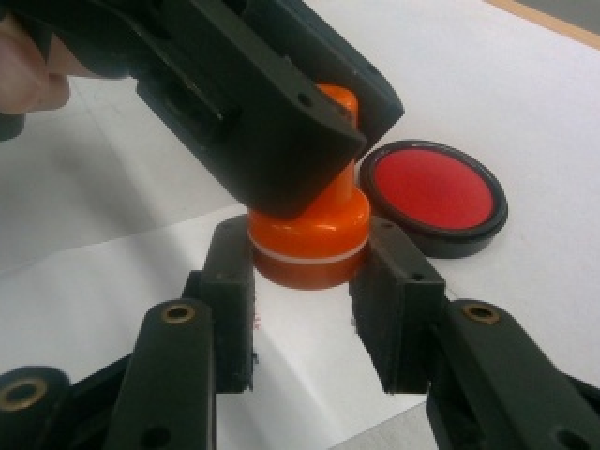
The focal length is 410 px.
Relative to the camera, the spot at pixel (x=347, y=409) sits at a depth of 13.4 cm.
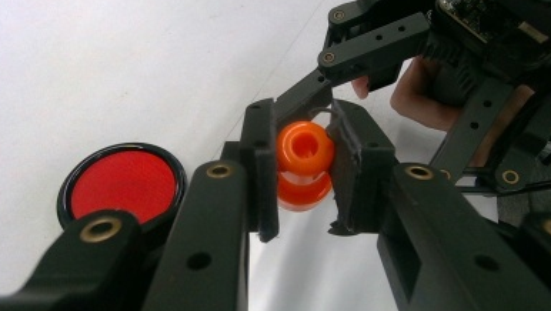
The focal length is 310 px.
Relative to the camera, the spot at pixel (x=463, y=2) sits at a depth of 12.7 cm.
